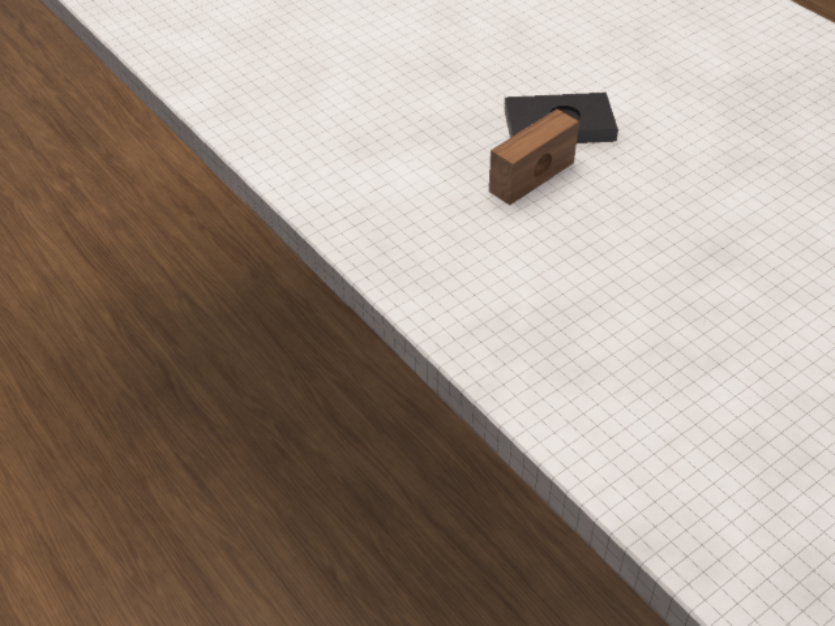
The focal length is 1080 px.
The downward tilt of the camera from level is 46°.
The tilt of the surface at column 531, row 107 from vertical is 90°.
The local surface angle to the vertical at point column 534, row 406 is 90°.
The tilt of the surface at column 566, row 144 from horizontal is 90°.
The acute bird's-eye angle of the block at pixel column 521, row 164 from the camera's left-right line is 43°.
